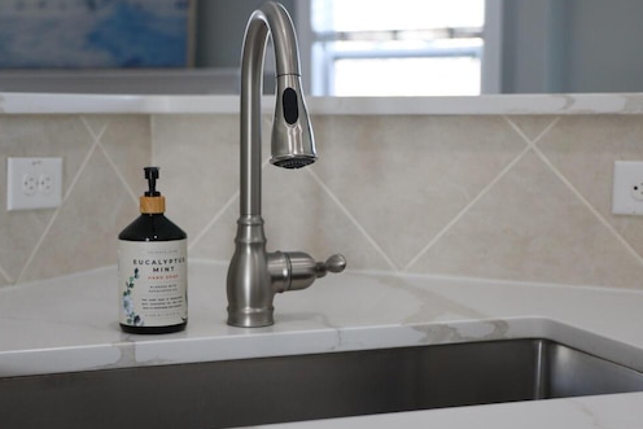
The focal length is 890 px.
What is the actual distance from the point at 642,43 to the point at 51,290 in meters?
2.49

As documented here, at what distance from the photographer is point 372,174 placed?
138 cm

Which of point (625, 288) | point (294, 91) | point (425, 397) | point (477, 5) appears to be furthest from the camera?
point (477, 5)

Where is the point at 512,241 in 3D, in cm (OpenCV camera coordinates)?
(29, 4, 133)

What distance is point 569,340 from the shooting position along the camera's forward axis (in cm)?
108

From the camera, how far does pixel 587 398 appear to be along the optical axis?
79 cm

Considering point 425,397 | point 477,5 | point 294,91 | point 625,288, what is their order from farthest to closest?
point 477,5
point 625,288
point 425,397
point 294,91

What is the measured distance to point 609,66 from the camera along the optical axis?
10.4ft

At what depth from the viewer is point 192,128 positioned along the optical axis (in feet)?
4.82

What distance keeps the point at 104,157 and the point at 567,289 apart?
0.74m

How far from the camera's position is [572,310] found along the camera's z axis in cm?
115

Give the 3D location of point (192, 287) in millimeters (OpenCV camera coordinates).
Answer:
(-188, 106, 1295)

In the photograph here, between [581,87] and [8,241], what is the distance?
243 cm

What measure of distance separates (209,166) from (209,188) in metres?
0.04

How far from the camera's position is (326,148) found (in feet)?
4.56

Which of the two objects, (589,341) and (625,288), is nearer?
(589,341)

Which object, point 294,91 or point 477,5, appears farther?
point 477,5

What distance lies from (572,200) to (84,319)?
0.70m

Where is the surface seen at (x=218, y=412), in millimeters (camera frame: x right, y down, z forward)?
(-116, 224, 1001)

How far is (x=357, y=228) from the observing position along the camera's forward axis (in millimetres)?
1394

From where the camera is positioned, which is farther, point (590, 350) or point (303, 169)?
point (303, 169)

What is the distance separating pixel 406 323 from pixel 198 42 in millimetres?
2900

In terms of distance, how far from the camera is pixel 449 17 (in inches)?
132
